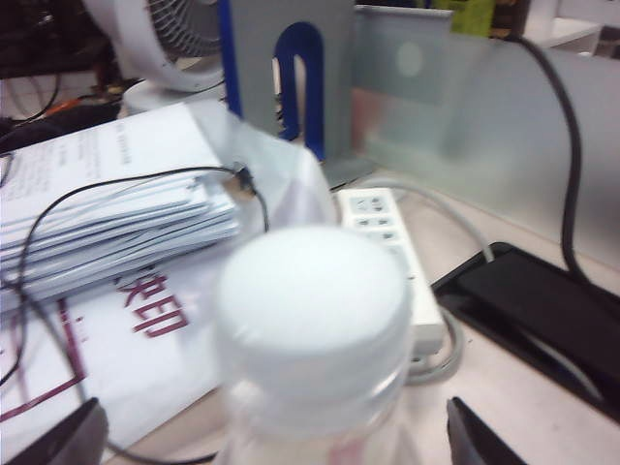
Stretching a string straight from the camera to each, which of the white power strip at pixel column 371, row 213 or the bottle at pixel column 313, row 299 needs more string?
(1) the white power strip
(2) the bottle
1
Would it be accurate to say the bottle at pixel column 313, row 299 is farther from the camera than the white power strip at pixel column 371, row 213?
(1) yes
(2) no
2
A scanner reads this picture one horizontal line at a time, beginning with the bottom line. Which of the bottle at pixel column 313, row 299 or the white power strip at pixel column 371, row 213 does it reach first?
(1) the bottle
(2) the white power strip
1
